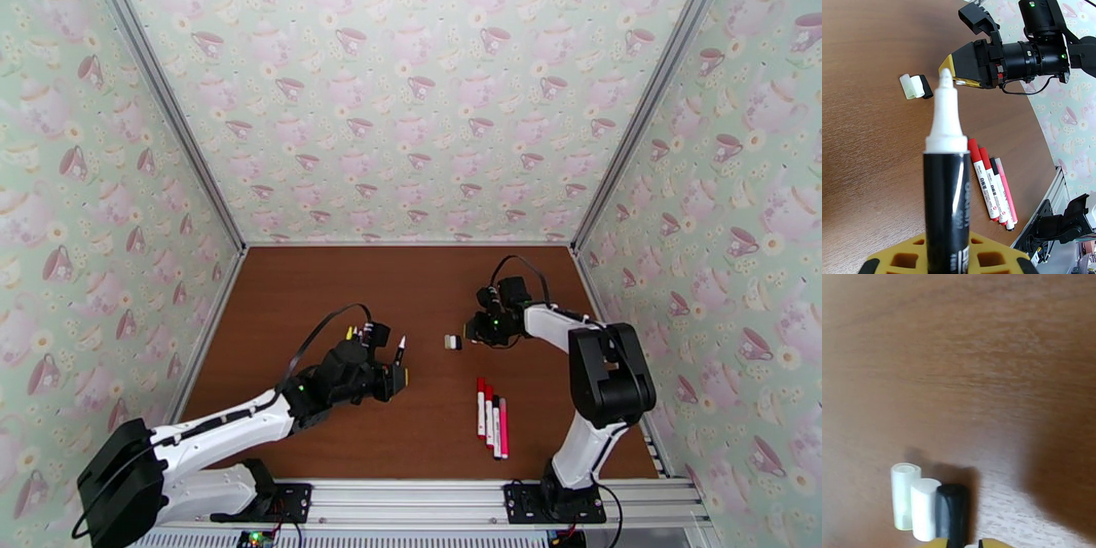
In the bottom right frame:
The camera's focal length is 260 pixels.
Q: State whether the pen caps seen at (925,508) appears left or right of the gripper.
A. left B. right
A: A
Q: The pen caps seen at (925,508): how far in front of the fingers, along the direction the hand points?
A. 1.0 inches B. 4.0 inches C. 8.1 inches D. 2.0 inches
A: A
